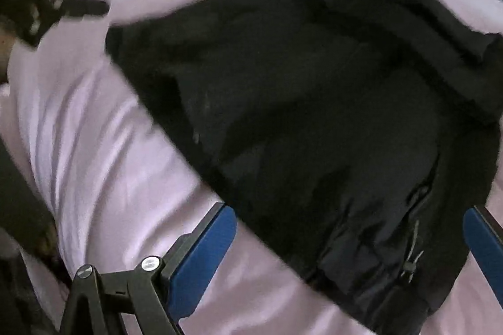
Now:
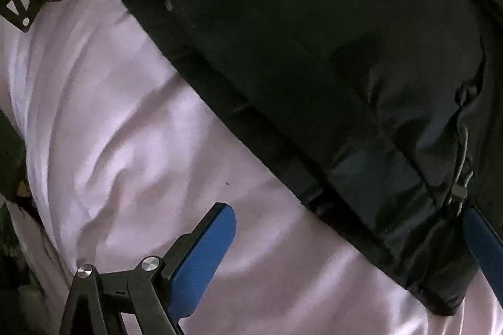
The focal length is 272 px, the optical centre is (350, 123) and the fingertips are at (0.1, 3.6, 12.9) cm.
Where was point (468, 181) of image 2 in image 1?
[417, 259]
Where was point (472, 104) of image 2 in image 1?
[424, 200]
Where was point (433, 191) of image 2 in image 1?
[389, 268]
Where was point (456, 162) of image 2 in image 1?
[406, 248]
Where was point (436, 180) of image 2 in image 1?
[391, 261]
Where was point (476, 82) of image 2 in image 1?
[427, 182]
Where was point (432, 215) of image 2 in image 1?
[389, 284]
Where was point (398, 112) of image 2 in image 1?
[362, 221]
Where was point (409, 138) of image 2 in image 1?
[370, 237]
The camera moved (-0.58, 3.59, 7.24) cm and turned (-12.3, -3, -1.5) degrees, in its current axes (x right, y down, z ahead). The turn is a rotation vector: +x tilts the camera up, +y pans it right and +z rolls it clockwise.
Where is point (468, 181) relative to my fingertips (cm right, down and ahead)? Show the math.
In image 1: (417, 259)
Lens distortion: significant, but it mostly cancels in the depth
With the camera's turn undone = (417, 259) rotated by (12.3, 3, 1.5) degrees = (424, 195)
Shift in x = 424 - 468 = -44 px
Pixels from centre = 424 - 350 = 74 px
Depth = (focal length · move right - pixels from centre · move ahead) / shift = (272 · (-0.58) - 74 · 7.24) / (-44) = (-157.76 - 535.76) / (-44) = -693.52 / (-44) = 15.8 cm
Right of the camera ≈ 7.4 cm
Down from the camera ≈ 3.7 cm
Offset = (right, down, depth) - fingertips = (7.4, 3.7, 15.8) - (0.1, 3.6, 12.9) = (7.3, 0.1, 2.9) cm
Between the fingers? no
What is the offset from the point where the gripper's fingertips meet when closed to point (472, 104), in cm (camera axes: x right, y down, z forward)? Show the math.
In image 1: (424, 200)
Lens distortion: too large to triangulate
Depth by eye ≈ 17.7 cm
Right of the camera ≈ 8.6 cm
Down from the camera ≈ -1.3 cm
Offset = (right, down, depth) - fingertips = (8.6, -1.3, 17.7) - (0.1, 3.6, 12.9) = (8.5, -4.9, 4.8) cm
Between the fingers? no
